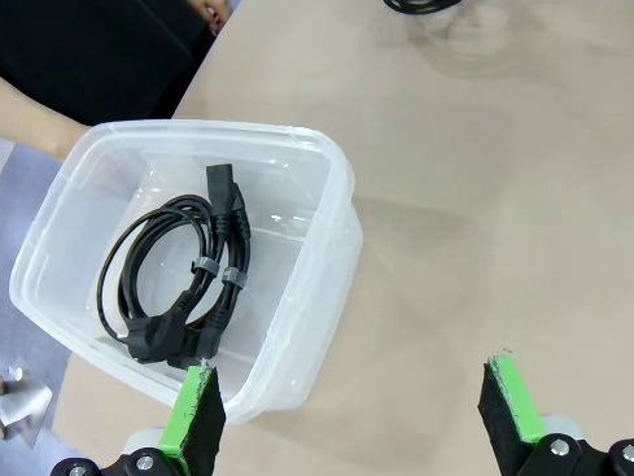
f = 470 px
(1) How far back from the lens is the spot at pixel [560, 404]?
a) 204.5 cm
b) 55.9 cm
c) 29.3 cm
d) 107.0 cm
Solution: c
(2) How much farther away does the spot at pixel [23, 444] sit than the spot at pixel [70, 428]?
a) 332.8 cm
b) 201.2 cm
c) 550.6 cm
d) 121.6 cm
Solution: d
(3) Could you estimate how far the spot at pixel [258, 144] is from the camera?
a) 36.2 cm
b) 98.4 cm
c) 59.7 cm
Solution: a
